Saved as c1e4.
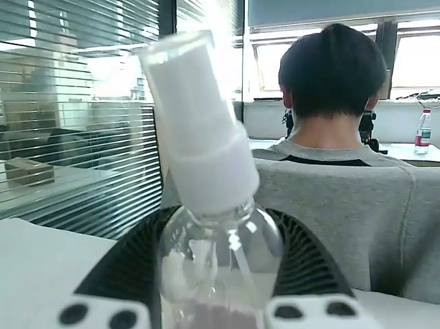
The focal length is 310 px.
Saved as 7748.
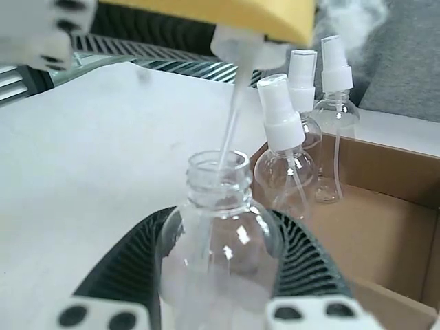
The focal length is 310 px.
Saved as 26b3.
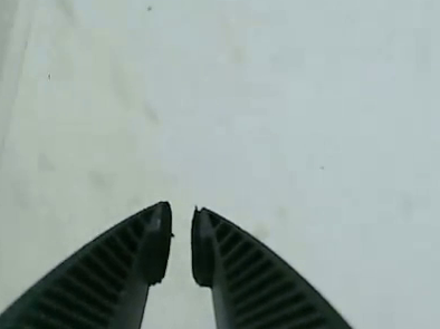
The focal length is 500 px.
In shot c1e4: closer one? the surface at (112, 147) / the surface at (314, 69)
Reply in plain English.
The surface at (314, 69) sits closer.
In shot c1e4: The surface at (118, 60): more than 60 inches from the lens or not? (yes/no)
No
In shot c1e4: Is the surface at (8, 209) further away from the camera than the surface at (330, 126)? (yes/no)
Yes
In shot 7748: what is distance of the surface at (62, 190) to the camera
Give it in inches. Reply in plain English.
13.8 inches from the camera.
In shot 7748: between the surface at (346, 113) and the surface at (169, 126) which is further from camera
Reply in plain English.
The surface at (169, 126) is further away.
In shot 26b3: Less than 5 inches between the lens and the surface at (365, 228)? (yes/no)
No
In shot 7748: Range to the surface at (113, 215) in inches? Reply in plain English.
Roughly 12.3 inches.
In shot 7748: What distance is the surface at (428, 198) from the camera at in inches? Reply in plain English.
I'd say 10.8 inches.
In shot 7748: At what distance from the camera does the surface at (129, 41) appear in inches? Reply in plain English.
4.1 inches.
